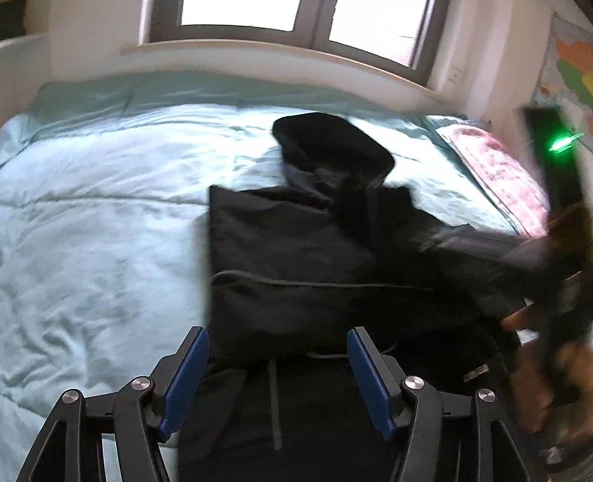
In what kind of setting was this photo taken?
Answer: The photo was taken in a bedroom, beside a window.
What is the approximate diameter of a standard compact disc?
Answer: About 12 centimetres
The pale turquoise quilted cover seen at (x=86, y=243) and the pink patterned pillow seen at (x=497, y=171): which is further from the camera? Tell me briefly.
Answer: The pink patterned pillow sits farther back.
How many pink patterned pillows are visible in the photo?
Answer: One pillow
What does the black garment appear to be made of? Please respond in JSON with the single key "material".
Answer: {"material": "fabric"}
